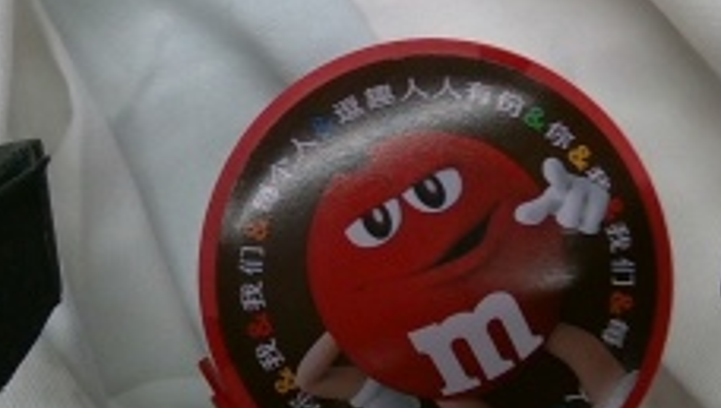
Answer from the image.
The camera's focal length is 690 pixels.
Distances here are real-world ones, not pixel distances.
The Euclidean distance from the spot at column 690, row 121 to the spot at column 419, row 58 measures 0.101 meters.
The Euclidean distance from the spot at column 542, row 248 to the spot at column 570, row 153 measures 0.014 meters.
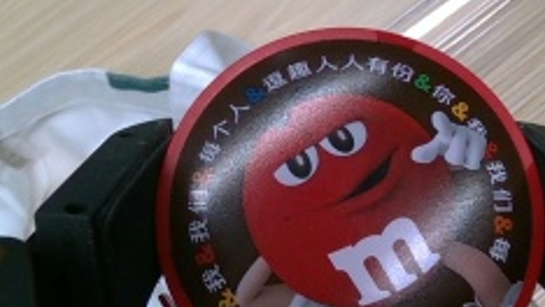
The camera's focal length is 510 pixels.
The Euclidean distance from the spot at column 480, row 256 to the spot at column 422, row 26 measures 0.282 meters.
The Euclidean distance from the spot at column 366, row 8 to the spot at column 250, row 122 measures 0.284 meters.
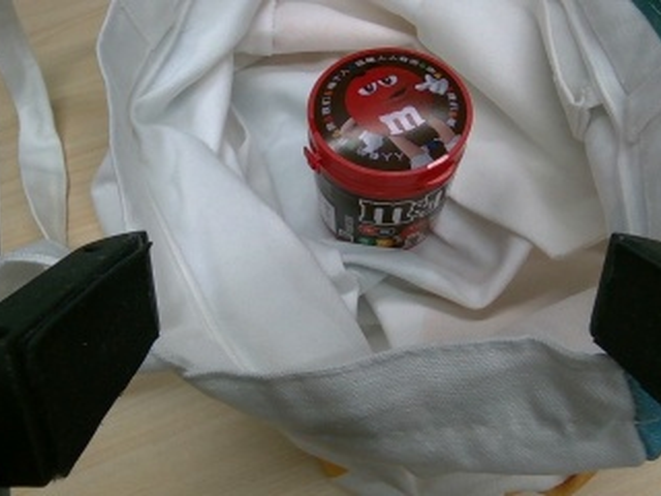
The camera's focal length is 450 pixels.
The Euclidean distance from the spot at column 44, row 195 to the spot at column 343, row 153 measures 0.202 meters.
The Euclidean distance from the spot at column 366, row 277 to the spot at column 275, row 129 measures 0.131 meters.
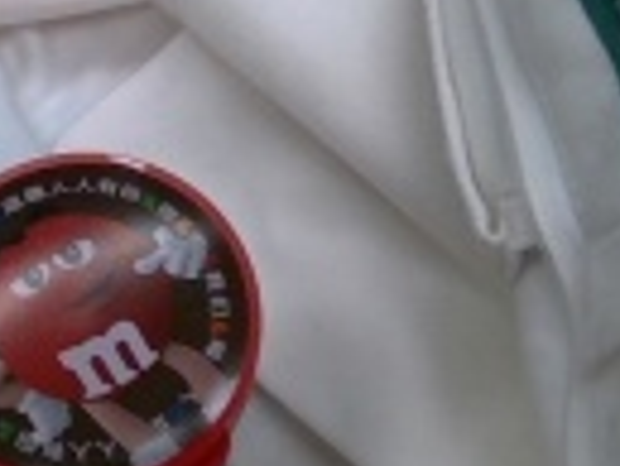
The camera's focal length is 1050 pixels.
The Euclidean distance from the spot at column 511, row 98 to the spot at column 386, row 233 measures 0.061 meters.
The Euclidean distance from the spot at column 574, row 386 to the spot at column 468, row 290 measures 0.075 meters.
